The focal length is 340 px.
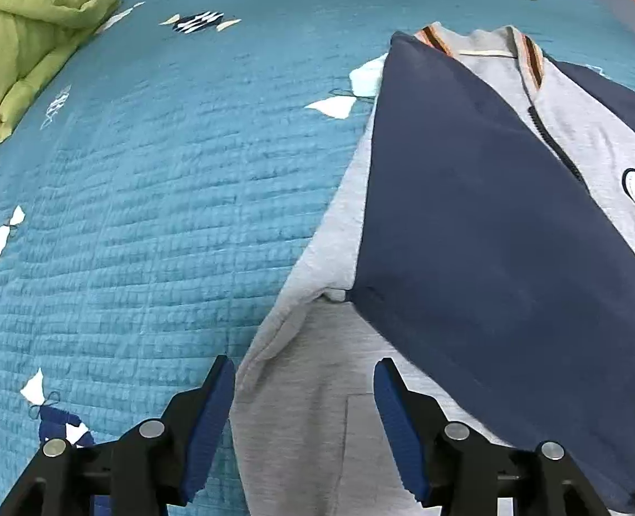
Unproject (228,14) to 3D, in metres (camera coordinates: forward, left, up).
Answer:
(0.381, 0.121, 0.349)

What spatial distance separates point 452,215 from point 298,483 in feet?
0.562

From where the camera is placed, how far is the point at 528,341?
0.508 feet

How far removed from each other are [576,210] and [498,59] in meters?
0.183

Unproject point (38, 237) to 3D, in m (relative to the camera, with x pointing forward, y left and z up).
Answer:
(0.244, 0.265, 0.026)

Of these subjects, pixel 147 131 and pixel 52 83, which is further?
pixel 52 83

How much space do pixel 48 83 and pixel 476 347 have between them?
73.8 centimetres

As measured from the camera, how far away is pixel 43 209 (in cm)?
26.0

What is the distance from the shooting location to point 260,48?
0.314m

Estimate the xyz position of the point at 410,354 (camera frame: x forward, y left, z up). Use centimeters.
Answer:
(16.2, -4.7, -4.8)

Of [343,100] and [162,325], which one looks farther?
[343,100]

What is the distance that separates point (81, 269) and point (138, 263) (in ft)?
0.195

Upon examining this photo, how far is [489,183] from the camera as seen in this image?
0.199 meters

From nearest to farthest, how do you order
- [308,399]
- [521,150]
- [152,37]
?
[308,399] → [521,150] → [152,37]

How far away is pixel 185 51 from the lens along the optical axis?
343 millimetres

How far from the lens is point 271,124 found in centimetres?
25.1

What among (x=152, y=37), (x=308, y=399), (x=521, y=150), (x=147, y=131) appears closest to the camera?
(x=308, y=399)

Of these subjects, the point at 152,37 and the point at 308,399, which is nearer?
the point at 308,399

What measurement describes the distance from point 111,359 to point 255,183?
153 millimetres

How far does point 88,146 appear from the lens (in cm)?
28.9

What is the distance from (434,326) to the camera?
16.6 cm

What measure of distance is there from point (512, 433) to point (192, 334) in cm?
18.6

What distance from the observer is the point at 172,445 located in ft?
0.222
